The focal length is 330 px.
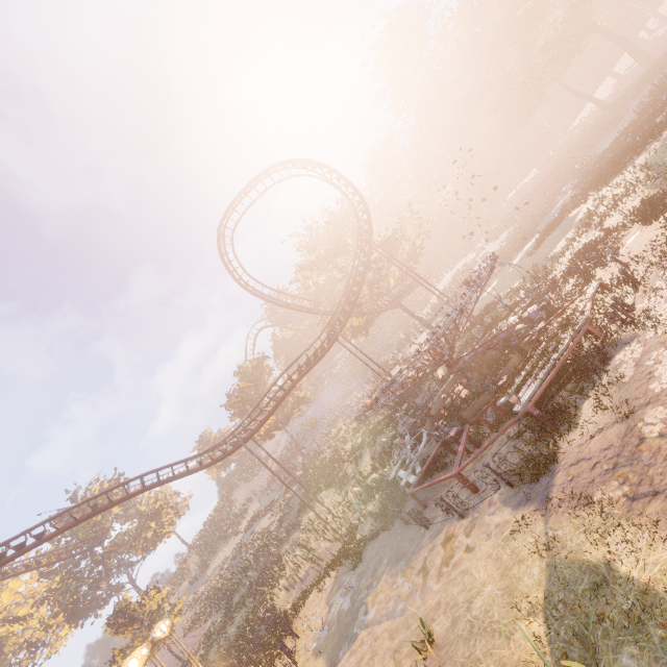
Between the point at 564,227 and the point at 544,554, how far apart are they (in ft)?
84.5

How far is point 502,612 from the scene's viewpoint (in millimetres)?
6426

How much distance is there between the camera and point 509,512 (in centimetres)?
857

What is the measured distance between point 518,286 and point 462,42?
53.0 m

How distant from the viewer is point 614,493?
20.0 feet

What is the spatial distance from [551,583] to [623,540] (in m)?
1.43

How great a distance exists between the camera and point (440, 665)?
656 centimetres

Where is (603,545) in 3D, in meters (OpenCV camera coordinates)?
(4.59, 3.60, 5.66)

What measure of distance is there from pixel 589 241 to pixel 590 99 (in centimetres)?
4977

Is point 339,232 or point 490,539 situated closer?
point 490,539

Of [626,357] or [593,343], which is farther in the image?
[593,343]

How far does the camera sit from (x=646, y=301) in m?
9.45

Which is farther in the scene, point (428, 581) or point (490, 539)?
point (428, 581)

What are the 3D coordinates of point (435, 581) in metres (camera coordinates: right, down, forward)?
(2.83, 6.88, 9.27)

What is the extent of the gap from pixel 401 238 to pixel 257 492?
44632 mm

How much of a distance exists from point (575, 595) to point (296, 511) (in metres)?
32.8

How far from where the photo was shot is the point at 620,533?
557 centimetres

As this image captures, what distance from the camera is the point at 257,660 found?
18.8m

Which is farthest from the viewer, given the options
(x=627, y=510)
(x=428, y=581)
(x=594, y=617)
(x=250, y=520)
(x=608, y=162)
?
(x=250, y=520)

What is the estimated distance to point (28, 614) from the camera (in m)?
38.2

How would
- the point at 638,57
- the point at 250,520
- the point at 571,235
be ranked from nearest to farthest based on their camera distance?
1. the point at 571,235
2. the point at 250,520
3. the point at 638,57

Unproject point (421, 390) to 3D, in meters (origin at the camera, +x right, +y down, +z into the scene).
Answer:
(7.19, 4.64, 27.23)

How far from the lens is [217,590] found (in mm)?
34625
